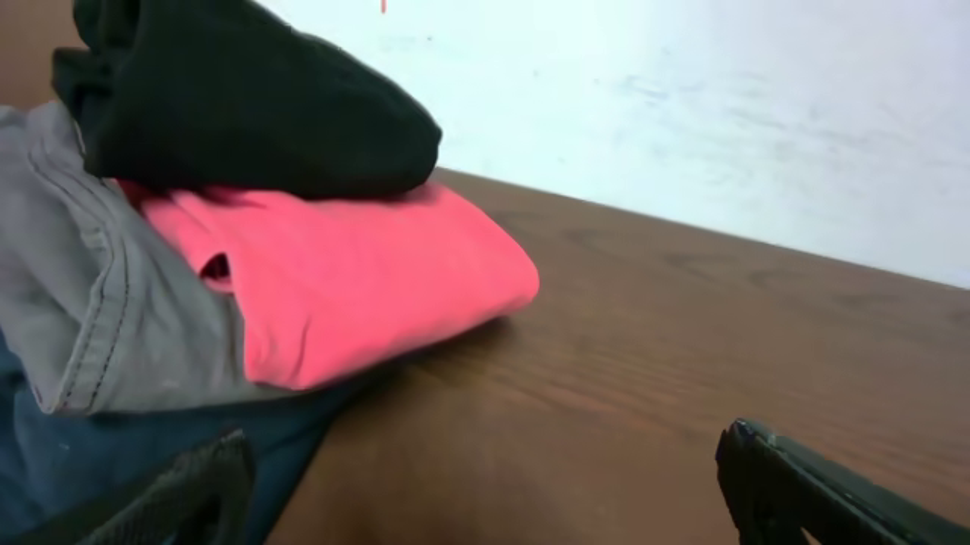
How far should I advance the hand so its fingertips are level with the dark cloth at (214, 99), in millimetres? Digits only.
154

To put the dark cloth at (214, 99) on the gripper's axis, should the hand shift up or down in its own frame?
up

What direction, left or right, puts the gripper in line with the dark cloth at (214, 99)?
left

